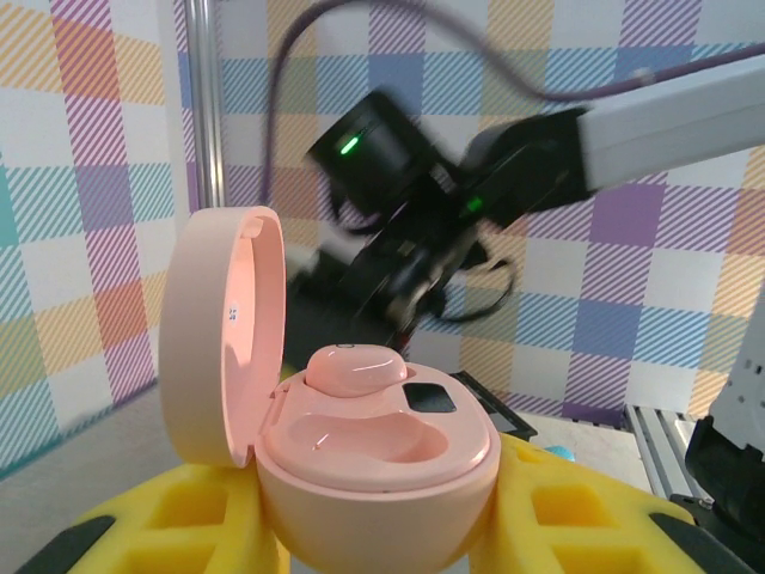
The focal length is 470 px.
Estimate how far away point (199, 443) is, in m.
0.064
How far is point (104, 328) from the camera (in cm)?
68.5
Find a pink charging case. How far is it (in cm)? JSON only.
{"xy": [378, 475], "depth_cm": 6.0}
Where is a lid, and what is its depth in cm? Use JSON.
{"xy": [221, 355], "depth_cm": 6.0}
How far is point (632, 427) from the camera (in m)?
0.677
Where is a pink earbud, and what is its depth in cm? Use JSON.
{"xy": [343, 371], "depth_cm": 8.6}
